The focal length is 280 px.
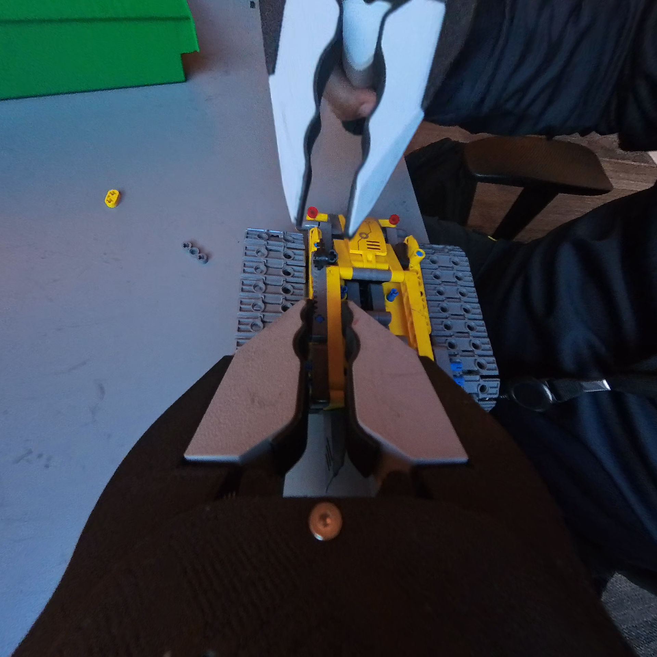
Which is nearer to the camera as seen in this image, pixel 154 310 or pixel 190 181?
pixel 154 310

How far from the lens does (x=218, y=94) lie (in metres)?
0.295

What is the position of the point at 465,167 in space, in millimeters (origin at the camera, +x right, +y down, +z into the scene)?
(197, -231, 396)

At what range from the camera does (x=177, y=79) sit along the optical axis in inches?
11.26

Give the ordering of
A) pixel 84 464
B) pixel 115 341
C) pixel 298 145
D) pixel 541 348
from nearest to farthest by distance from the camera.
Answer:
pixel 298 145 → pixel 84 464 → pixel 115 341 → pixel 541 348

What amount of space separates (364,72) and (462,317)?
15.5cm

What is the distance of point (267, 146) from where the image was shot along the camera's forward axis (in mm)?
277

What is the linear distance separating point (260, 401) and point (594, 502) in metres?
0.304

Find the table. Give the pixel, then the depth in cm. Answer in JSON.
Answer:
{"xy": [106, 355], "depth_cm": 17.6}

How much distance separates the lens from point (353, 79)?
0.167m

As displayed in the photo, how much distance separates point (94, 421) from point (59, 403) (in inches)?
0.91

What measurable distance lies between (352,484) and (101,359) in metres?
0.177

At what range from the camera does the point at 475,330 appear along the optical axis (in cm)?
17.0

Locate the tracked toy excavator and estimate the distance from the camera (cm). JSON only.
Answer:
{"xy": [370, 284], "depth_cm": 16.5}

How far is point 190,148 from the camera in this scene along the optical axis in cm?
25.8

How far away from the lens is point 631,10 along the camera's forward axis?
0.759 feet

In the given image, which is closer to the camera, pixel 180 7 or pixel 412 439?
pixel 412 439

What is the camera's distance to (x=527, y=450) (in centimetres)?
25.5

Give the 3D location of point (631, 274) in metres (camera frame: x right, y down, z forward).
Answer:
(0.224, -0.040, 0.204)
